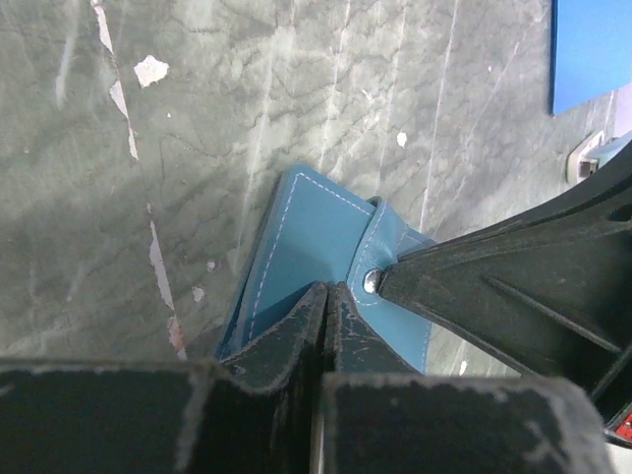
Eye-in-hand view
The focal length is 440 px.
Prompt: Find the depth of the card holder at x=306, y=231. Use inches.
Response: Estimated at 5.6 in.

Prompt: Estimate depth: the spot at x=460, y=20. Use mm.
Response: The depth is 214 mm.

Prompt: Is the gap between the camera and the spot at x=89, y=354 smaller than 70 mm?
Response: no

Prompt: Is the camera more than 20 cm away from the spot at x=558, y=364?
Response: no

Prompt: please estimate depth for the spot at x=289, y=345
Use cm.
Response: I'd estimate 9.0 cm.

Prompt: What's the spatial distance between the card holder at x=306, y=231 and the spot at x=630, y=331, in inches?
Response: The distance is about 4.2 in.

